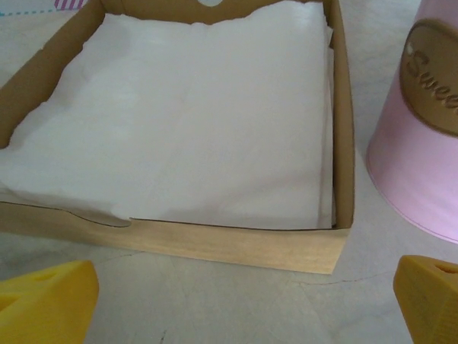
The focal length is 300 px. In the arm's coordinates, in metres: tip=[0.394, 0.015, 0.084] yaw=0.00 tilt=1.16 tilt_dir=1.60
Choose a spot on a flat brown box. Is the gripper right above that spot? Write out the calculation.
Flat brown box: at (228, 240)
Where the gripper would land: (255, 326)
Error right in the image ≈ -0.009 m
Error up in the image ≈ 0.027 m
Image right, in the arm's axes = (cos(yaw), sin(yaw)) = (cos(0.00), sin(0.00)) = (1.000, 0.000)
Image up, in the arm's axes = (-sin(yaw), cos(yaw)) = (0.000, 1.000)
Move = error right × image right + error up × image up = -0.009 × (1.000, 0.000) + 0.027 × (0.000, 1.000) = (-0.009, 0.027) m
New position = tip + move = (0.394, 0.015) + (-0.009, 0.027) = (0.385, 0.042) m
Length of the move = √((-0.009)² + 0.027²) = 0.028 m
Lined up (within 0.02 m)? 0.028 ≥ 0.02, so no
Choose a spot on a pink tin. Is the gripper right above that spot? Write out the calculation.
Pink tin: at (434, 169)
Where the gripper would land: (255, 326)
Error right in the image ≈ 0.087 m
Error up in the image ≈ 0.053 m
Image right, in the arm's axes = (cos(yaw), sin(yaw)) = (cos(0.00), sin(0.00)) = (1.000, 0.000)
Image up, in the arm's axes = (-sin(yaw), cos(yaw)) = (0.000, 1.000)
Move = error right × image right + error up × image up = 0.087 × (1.000, 0.000) + 0.053 × (0.000, 1.000) = (0.087, 0.053) m
New position = tip + move = (0.394, 0.015) + (0.087, 0.053) = (0.481, 0.068) m
Length of the move = √(0.087² + 0.053²) = 0.102 m
Lined up (within 0.02 m)? 0.102 ≥ 0.02, so no
